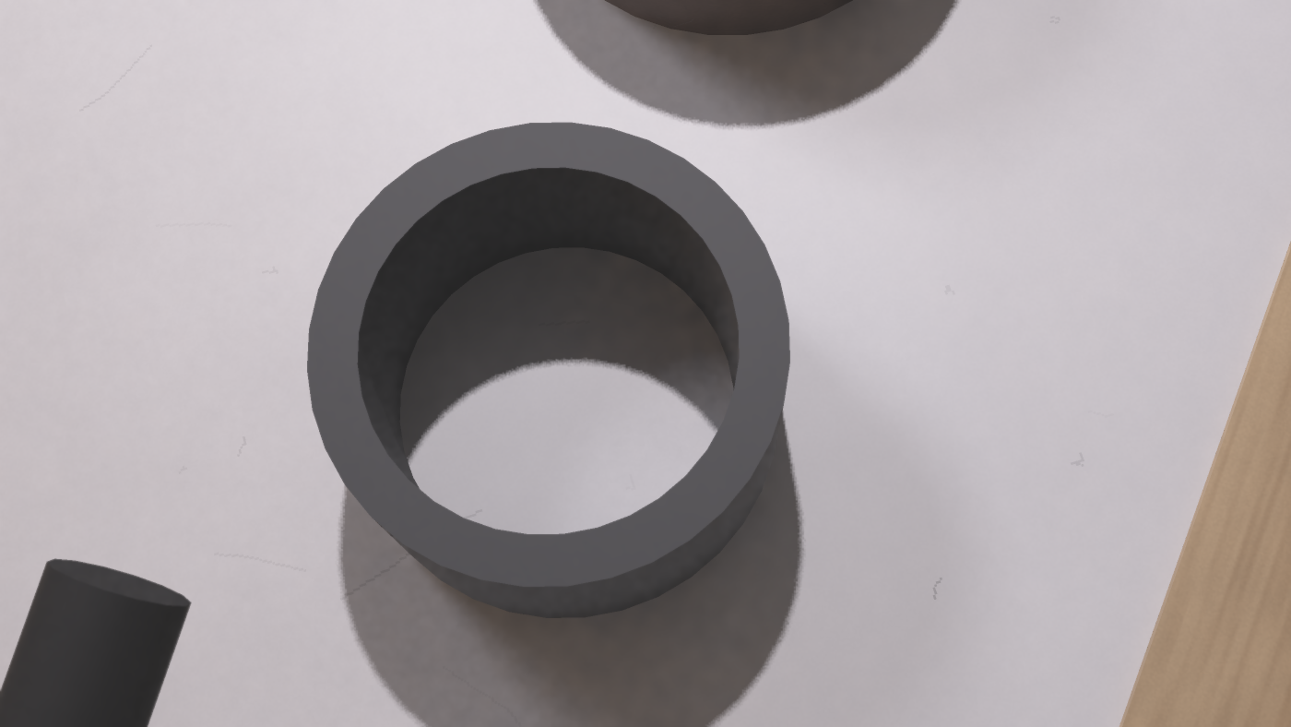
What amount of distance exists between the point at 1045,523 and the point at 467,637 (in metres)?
0.129

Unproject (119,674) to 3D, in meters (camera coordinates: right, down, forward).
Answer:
(-0.076, 0.045, 0.239)

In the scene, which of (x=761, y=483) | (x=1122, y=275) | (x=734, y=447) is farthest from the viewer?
(x=1122, y=275)

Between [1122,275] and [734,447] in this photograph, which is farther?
[1122,275]

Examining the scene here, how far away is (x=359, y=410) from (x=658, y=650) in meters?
0.086

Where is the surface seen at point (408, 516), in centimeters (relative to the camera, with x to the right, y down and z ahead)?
(-4.6, 3.0, 31.8)

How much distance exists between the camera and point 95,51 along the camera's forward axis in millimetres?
400

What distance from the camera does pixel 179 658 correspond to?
359 millimetres

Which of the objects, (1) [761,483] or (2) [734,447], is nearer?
(2) [734,447]

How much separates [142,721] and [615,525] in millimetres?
102

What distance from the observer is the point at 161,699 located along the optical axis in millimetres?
357

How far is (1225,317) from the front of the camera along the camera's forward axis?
1.224 feet

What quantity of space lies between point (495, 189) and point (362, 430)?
0.192 feet

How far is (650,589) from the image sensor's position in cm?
34.5

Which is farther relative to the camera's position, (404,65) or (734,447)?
(404,65)

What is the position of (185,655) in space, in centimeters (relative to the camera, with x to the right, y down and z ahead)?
(-10.1, 6.4, 36.0)

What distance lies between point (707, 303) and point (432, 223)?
65mm

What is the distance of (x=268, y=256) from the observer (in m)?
0.384

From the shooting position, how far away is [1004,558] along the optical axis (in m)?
0.360

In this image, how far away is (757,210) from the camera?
0.384 metres

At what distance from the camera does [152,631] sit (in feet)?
0.791

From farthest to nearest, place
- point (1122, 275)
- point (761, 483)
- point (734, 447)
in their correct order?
point (1122, 275)
point (761, 483)
point (734, 447)

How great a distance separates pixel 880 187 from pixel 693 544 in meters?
0.108
